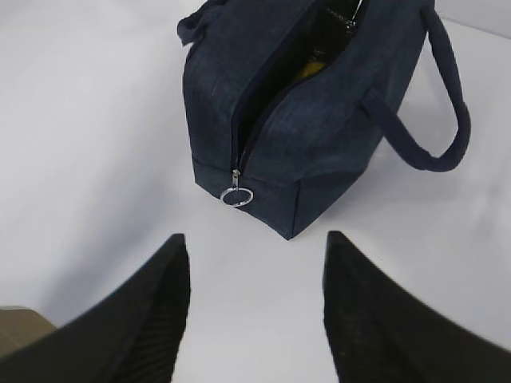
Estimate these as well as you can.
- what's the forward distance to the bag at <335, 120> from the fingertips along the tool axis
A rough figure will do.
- Only counting the approach direction, the bag at <335, 120> is forward of the fingertip plane by 6 in.
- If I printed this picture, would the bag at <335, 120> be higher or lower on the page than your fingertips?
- The bag at <335, 120> is higher in the picture.
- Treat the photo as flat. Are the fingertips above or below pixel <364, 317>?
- The fingertips appear above pixel <364, 317> in the photo.
